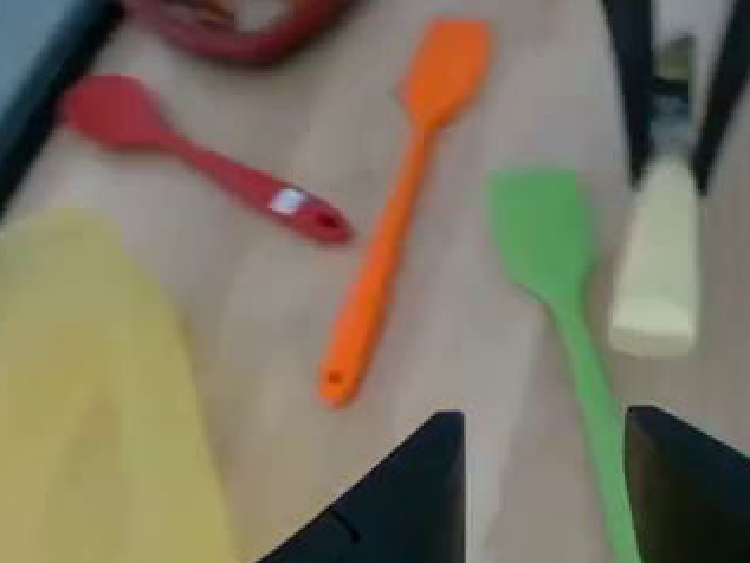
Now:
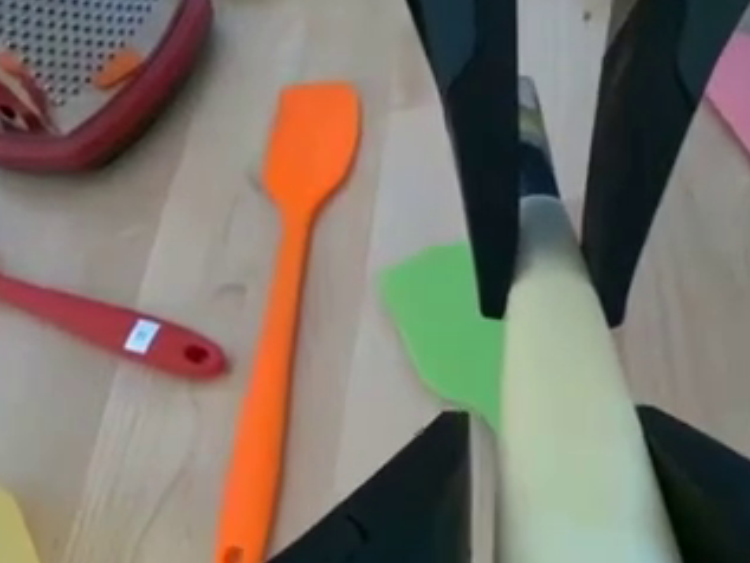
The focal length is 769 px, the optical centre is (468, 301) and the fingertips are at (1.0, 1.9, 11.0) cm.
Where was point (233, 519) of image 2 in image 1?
[337, 351]
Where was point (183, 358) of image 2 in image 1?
[317, 223]
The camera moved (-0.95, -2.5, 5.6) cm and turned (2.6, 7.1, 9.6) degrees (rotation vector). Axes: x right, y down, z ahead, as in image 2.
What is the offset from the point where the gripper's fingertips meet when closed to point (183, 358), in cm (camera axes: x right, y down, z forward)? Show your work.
Same point in image 1: (317, 223)
Lens distortion: small
With the camera's turn undone = (317, 223) rotated by (-2.6, -7.1, -9.6) degrees = (208, 291)
Disparity in y = 291 - 358 = -67 px
Pixels from centre = 291 - 301 = -10 px
Depth = (focal length · move down - pixels from centre · move ahead) / disparity = (769 · (-2.5) - (-10) · 5.6) / (-67) = (-1922.5 - (-56)) / (-67) = -1866.5 / (-67) = 27.9 cm
Right of the camera = (x - centre x) · depth / focal length = (183 - 468) · 27.9 / 769 = -10.3 cm
Down from the camera = (y - centre y) · depth / focal length = (358 - 301) · 27.9 / 769 = 2.1 cm
From the fingertips = (right, down, depth) - fingertips = (-10.3, 2.1, 27.9) - (1.0, 1.9, 11.0) = (-11.3, 0.2, 16.9) cm
If I closed now, would that point be between the fingertips? no
